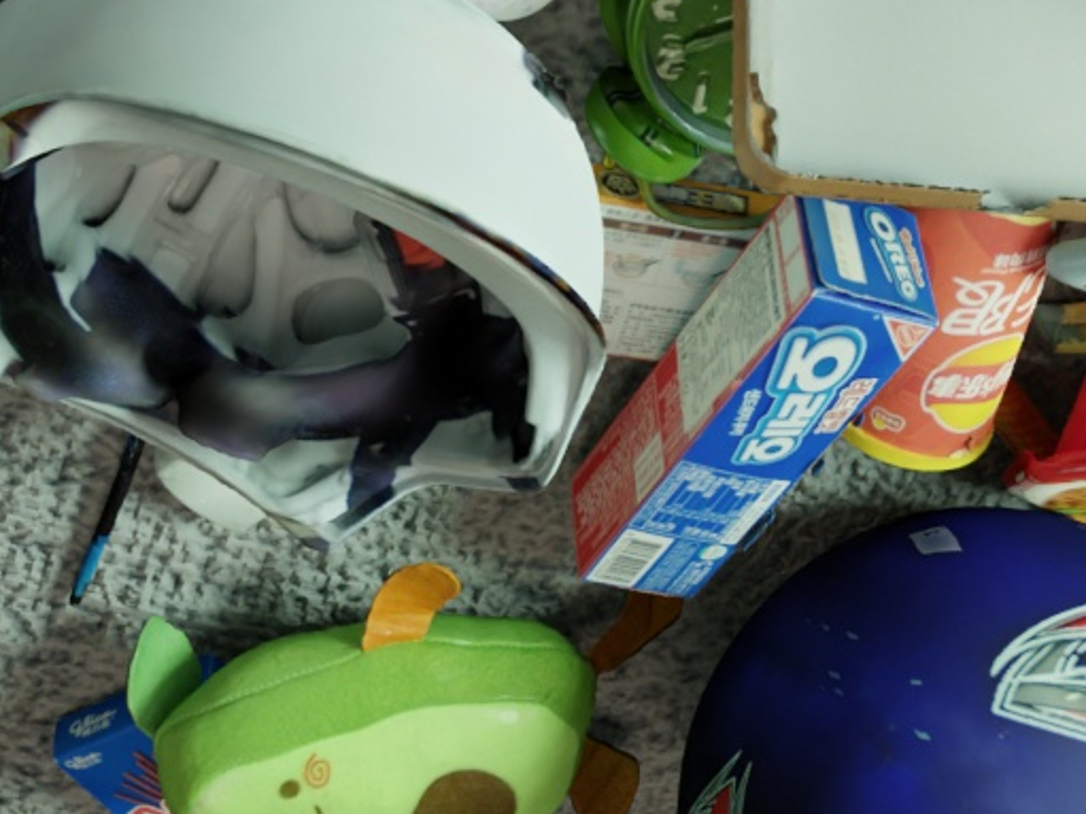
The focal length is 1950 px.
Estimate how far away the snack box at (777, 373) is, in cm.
76.4
